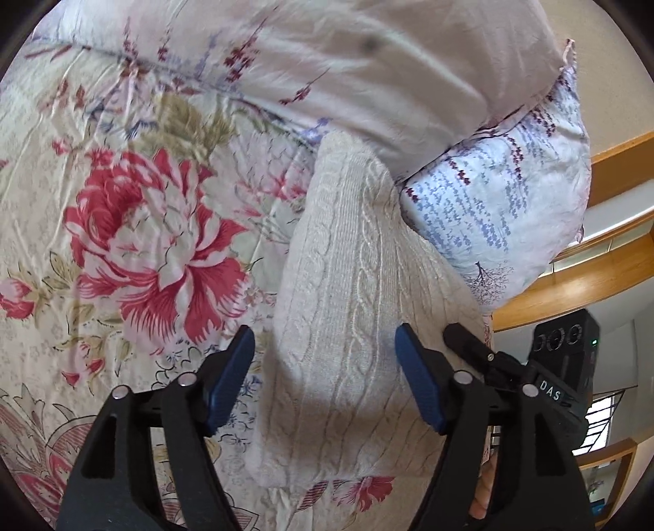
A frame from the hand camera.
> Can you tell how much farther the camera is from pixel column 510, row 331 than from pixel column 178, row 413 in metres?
1.290
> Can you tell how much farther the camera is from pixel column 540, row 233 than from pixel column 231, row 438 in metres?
0.185
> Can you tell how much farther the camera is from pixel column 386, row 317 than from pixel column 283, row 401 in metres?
0.027
